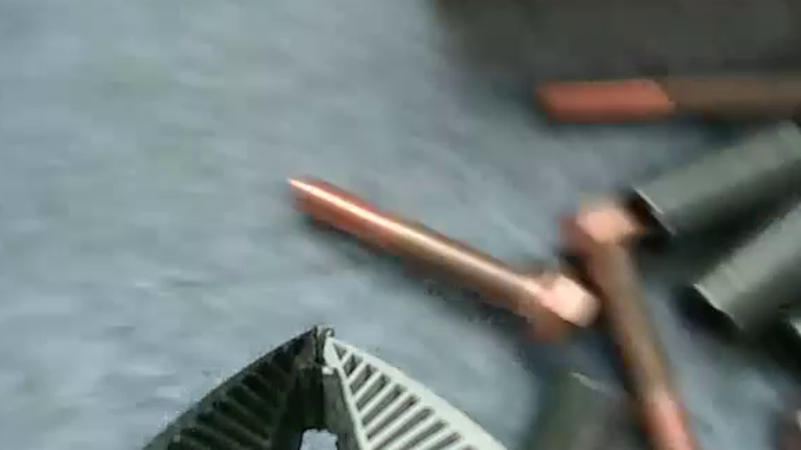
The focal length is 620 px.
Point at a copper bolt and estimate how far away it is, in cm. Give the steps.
Position in the image: (549, 298)
Edge pixels: (310, 178), (587, 323)
Span in pixels = sqrt((587 - 310)^2 + (323 - 178)^2) = 313 px
Actual span ≈ 6.5 cm
Distance = focal length * actual span / span in pixels = 620 * 6.5 / 313 = 12.9 cm
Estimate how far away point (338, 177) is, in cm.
13.9
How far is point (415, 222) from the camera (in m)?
0.132
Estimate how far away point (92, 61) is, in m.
0.153
